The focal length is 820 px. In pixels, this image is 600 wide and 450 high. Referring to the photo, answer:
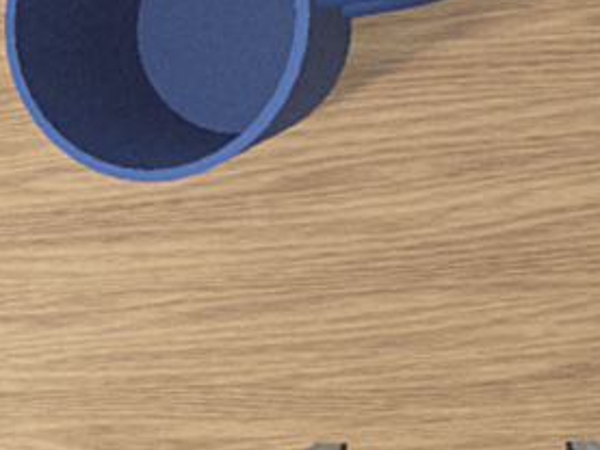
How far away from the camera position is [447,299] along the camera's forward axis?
29.1 cm

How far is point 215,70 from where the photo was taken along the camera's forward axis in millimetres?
284

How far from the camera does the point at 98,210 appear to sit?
0.306 meters

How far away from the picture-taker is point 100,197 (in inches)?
12.01

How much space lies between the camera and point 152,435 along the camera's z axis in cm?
32.3

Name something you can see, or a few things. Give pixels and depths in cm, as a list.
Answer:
- mug [185,18]: 28.2 cm

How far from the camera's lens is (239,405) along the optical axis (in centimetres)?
31.3
